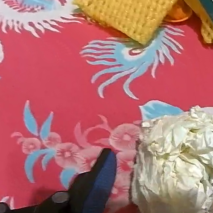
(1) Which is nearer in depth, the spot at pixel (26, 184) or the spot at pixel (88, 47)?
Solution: The spot at pixel (26, 184).
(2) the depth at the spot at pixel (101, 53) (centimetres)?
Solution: 18.4 cm.
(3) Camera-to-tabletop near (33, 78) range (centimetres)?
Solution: 17.2 cm.
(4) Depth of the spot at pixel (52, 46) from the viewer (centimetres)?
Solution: 18.8 cm.
